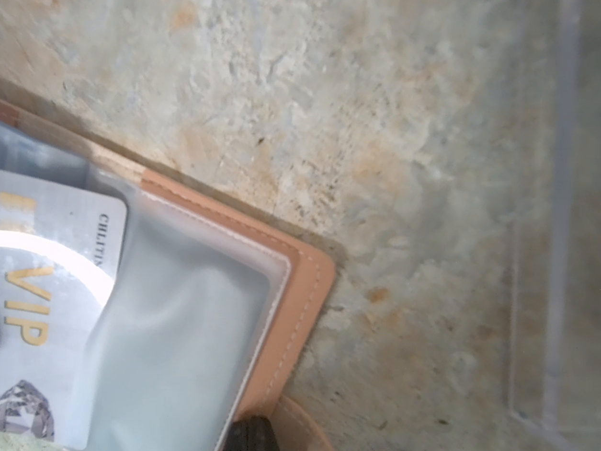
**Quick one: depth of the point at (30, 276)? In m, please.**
About 0.08 metres

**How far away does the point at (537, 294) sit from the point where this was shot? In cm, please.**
About 9 centimetres

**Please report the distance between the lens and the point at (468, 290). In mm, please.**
About 87 millimetres

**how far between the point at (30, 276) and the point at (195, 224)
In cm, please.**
About 5 centimetres

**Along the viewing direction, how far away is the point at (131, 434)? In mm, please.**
About 98 millimetres

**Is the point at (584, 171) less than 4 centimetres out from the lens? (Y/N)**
N

